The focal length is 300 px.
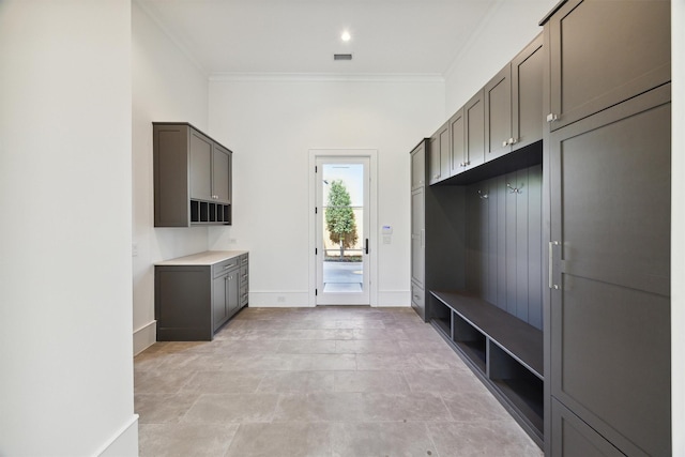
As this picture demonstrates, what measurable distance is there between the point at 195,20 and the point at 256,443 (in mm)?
4318

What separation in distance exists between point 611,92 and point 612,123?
0.13 m

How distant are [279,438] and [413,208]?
3578mm

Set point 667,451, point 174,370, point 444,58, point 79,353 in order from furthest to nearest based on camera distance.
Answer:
point 444,58 → point 174,370 → point 79,353 → point 667,451

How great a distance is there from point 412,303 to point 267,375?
2.77 metres

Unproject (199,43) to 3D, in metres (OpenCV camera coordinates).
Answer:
(-1.91, -2.48, 3.96)

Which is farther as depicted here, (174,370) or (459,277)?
(459,277)

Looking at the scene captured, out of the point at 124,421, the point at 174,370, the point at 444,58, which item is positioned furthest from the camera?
the point at 444,58

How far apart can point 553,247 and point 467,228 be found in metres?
2.51

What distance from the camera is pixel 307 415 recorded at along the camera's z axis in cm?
210

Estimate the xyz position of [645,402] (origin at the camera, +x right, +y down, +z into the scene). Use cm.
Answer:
(111, 64, 109)

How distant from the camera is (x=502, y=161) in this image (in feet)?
8.20

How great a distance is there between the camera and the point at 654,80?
1.04 metres

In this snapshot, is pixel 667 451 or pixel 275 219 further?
pixel 275 219

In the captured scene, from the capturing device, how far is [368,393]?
238 cm

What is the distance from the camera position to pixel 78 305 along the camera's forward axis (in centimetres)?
133

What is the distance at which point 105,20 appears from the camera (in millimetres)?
1457

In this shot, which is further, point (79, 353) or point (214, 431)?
point (214, 431)

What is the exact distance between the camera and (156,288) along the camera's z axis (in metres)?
3.43

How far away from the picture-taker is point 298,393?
2379mm

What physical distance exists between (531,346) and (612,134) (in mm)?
1672

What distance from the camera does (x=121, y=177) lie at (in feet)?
5.10

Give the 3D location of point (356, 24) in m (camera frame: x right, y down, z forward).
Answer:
(0.17, -2.44, 3.53)
